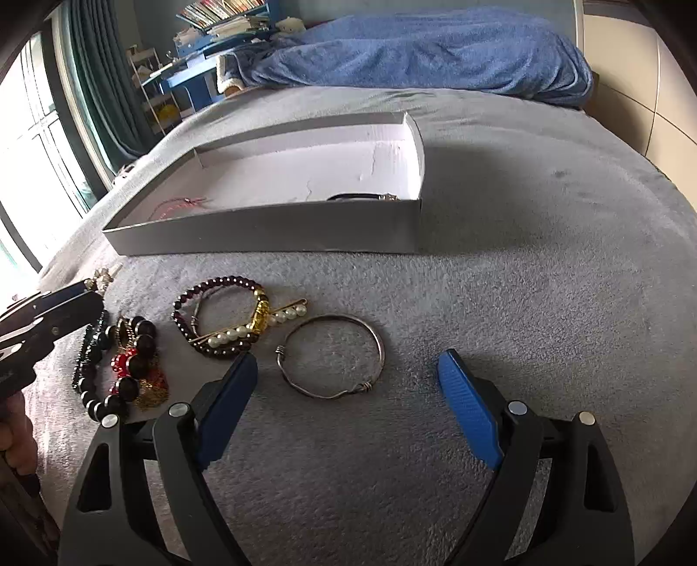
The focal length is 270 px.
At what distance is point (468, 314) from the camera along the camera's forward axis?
0.123m

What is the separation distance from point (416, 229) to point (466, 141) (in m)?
0.230

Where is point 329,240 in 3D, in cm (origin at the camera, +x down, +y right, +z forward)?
(-2.6, -0.9, 15.3)

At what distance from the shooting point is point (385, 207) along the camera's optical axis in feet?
0.424

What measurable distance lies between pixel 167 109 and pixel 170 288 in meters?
2.304

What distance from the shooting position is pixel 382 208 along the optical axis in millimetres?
130

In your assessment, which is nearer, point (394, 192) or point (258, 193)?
point (394, 192)

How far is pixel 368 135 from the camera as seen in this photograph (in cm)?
26.6

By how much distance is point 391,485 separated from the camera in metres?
0.077

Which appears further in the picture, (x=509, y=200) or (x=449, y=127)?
(x=449, y=127)

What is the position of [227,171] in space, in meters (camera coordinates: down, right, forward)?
(-0.140, -0.144, 0.285)

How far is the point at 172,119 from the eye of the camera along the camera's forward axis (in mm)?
1504

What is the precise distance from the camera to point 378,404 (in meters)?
0.101

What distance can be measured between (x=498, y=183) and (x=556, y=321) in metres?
0.146

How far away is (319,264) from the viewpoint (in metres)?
0.159

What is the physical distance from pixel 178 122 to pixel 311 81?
158.3 cm

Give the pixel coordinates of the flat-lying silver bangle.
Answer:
(333,357)

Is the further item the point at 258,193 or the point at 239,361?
the point at 258,193
